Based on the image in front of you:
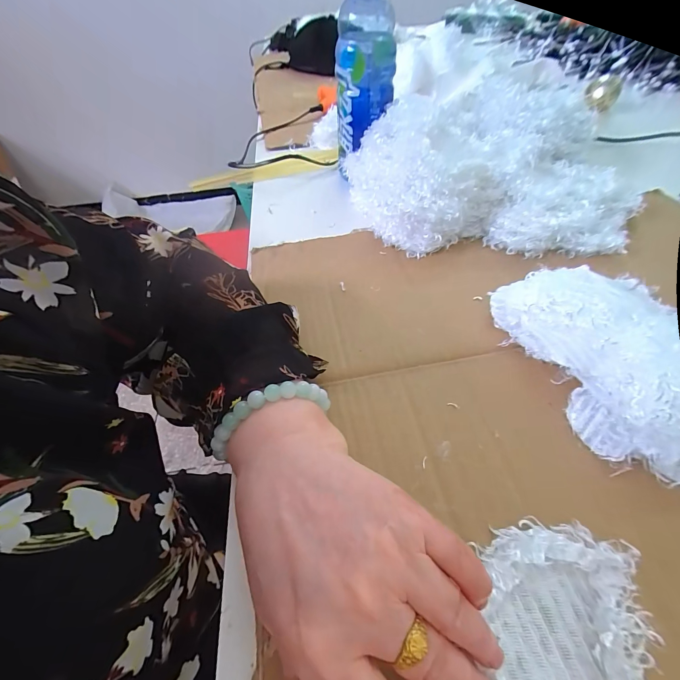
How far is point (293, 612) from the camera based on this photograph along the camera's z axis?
0.118m

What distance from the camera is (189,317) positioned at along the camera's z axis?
0.698ft

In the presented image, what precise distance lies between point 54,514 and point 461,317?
294 mm

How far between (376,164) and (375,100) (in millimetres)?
90

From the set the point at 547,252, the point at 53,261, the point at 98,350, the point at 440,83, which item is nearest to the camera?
the point at 53,261

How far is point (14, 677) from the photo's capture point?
119mm

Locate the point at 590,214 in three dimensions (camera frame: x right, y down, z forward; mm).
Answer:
(257, -129, 328)

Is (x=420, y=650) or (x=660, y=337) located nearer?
(x=420, y=650)

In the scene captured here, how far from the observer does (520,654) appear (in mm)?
150

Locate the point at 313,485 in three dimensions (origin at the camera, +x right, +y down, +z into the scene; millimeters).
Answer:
(-12, 67, 146)

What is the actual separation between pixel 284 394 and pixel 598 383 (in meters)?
0.211

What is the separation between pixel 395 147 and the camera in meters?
0.350

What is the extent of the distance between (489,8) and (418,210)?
5.315 ft

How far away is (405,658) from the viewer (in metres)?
0.116

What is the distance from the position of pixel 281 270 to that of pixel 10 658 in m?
0.296

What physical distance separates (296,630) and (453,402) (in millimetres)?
165

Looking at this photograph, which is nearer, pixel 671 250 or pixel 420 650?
pixel 420 650

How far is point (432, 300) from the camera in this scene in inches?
12.07

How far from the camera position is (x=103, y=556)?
0.145 meters

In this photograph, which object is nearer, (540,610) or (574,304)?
(540,610)

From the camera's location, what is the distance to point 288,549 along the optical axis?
130 mm

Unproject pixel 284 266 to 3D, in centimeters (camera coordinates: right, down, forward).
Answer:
(-5.9, -7.9, 34.1)

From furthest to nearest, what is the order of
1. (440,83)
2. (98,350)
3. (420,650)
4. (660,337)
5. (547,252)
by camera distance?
(440,83) > (547,252) > (660,337) > (98,350) > (420,650)
